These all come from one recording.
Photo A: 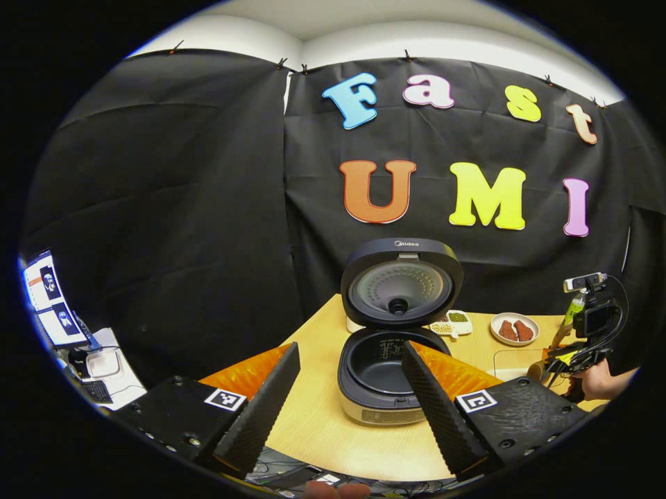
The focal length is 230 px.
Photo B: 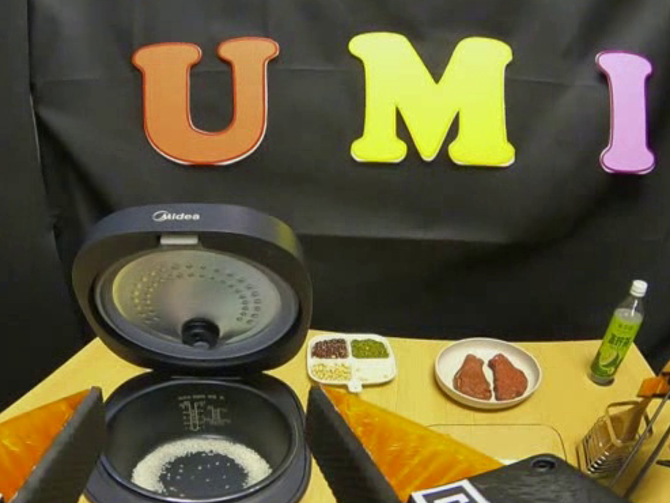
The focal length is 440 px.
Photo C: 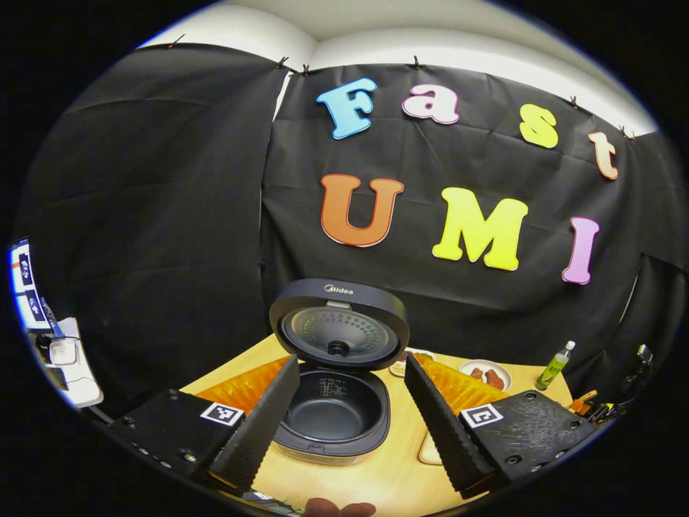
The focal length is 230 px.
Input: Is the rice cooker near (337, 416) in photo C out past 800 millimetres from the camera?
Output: No
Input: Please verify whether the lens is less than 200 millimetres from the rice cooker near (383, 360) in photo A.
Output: No
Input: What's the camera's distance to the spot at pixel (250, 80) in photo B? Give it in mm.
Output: Approx. 782 millimetres
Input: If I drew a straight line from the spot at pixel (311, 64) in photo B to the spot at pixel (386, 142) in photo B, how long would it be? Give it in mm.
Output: Approx. 225 millimetres
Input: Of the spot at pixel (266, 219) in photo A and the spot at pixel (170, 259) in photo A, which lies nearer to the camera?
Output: The spot at pixel (170, 259) in photo A
